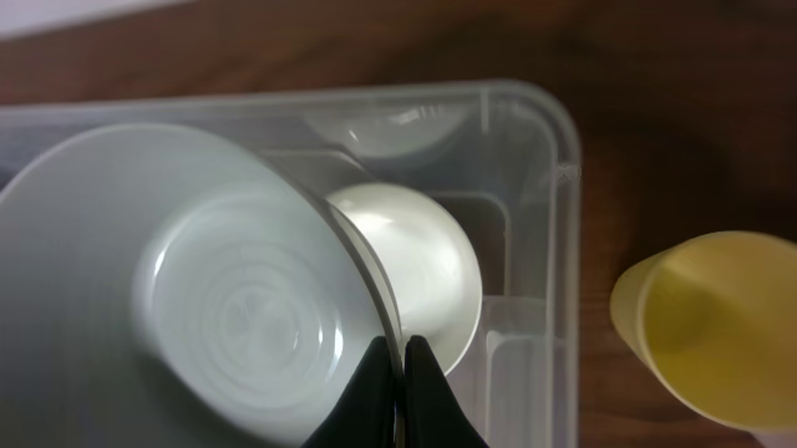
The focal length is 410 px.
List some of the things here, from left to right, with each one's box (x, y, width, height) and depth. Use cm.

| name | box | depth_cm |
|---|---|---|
| clear plastic bin | [0, 81, 580, 367] | 27.4 |
| white bowl | [328, 184, 154, 191] | 22.5 |
| yellow cup | [610, 231, 187, 201] | 21.6 |

